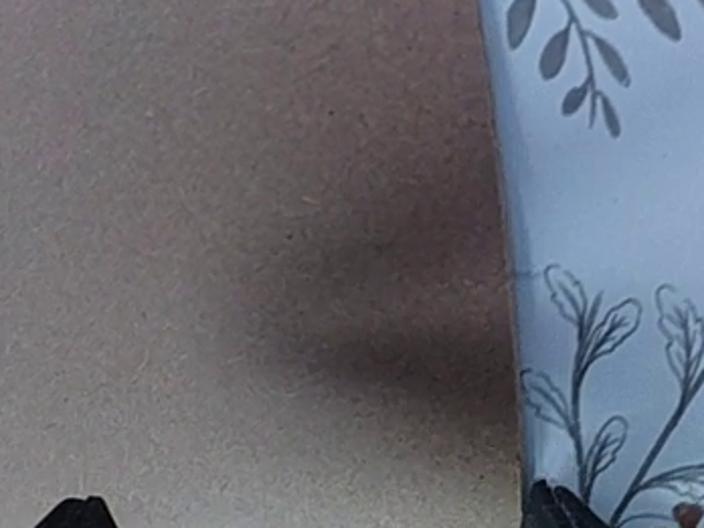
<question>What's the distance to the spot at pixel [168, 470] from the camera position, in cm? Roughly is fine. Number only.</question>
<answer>14</answer>
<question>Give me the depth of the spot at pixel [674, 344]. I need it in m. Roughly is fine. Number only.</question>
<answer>0.09</answer>
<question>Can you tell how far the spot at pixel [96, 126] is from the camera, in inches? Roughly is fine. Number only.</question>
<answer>5</answer>
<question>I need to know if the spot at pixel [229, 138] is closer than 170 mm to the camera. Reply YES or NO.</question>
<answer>YES</answer>
